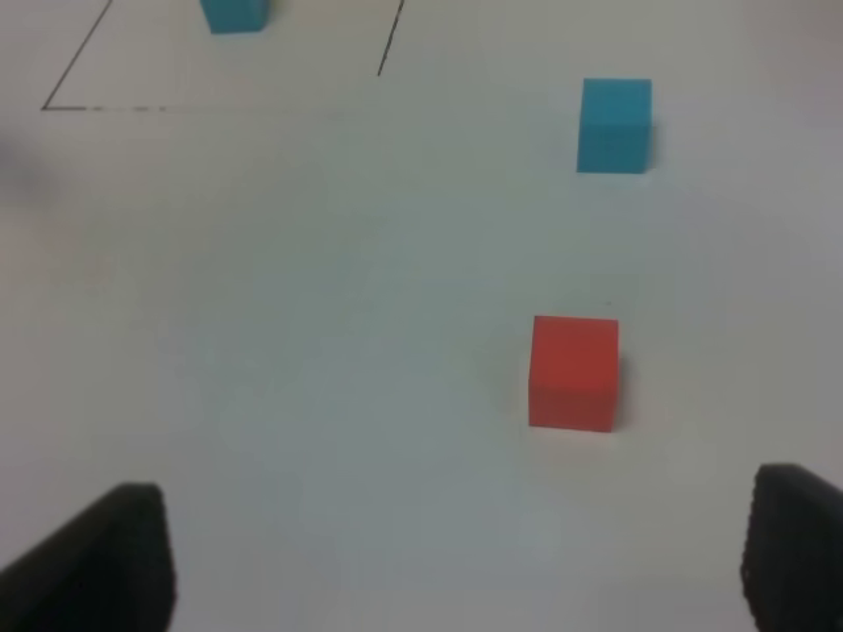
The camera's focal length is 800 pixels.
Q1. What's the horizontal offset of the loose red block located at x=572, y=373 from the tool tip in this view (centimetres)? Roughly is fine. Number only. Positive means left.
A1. -7

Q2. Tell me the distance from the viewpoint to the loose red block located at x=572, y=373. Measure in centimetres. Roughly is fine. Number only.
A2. 37

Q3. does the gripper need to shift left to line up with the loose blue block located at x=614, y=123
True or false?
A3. false

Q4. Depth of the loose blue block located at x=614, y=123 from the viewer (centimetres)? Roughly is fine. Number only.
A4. 47

